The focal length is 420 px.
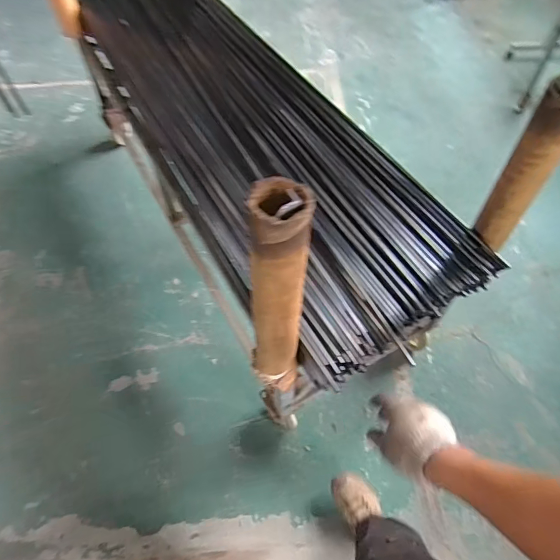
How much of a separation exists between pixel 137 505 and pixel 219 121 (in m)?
1.21

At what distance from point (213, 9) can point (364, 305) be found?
1501mm

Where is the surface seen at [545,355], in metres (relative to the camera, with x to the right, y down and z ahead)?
(0.968, 0.275, 1.538)

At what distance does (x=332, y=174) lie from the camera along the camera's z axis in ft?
3.85

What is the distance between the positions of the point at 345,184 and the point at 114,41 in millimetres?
1116

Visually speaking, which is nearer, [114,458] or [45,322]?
[114,458]

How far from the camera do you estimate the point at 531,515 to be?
40.5cm

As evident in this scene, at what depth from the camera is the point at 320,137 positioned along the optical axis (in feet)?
4.17

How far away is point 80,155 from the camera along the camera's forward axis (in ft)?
7.40

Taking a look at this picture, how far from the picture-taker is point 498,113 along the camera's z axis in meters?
2.22

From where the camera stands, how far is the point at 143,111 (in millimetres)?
1365

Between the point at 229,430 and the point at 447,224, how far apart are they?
0.93 metres

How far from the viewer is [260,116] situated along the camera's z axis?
131.1 centimetres

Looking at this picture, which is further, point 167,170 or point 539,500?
point 167,170

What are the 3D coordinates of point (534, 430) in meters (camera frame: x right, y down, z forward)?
(0.849, 0.504, 1.408)

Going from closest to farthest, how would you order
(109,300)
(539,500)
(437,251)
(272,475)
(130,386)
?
(539,500), (437,251), (272,475), (130,386), (109,300)

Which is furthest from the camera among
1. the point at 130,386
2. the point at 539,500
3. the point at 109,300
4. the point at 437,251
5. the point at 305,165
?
the point at 109,300

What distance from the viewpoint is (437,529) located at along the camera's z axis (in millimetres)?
1242

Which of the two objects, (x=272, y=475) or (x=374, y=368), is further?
(x=374, y=368)

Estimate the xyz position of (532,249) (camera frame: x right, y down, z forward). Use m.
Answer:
(1.063, -0.130, 1.772)

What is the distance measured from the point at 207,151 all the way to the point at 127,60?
59.3 centimetres

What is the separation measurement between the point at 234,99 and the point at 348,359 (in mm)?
953

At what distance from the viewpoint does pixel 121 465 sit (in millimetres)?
1353
